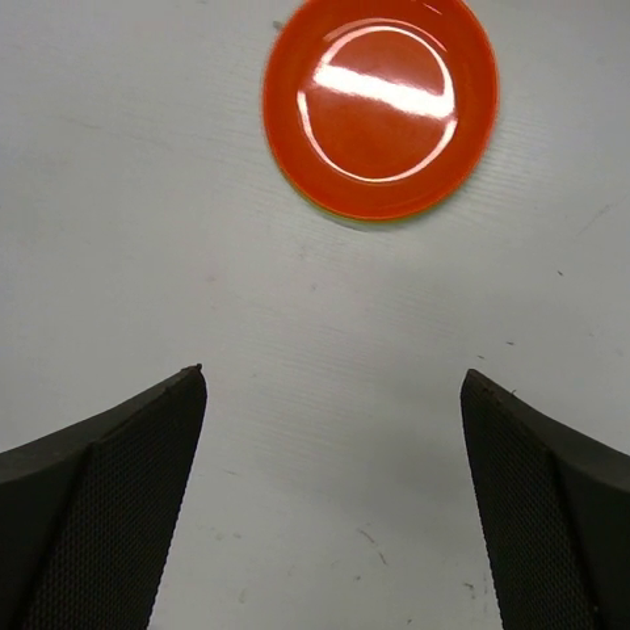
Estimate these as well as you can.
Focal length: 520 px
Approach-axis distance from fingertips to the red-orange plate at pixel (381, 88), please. 25cm along the approach axis.
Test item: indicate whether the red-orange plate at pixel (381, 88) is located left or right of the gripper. The answer is right.
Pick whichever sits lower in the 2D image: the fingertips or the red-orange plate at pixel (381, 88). The fingertips are lower in the 2D image.
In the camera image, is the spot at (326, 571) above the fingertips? No.
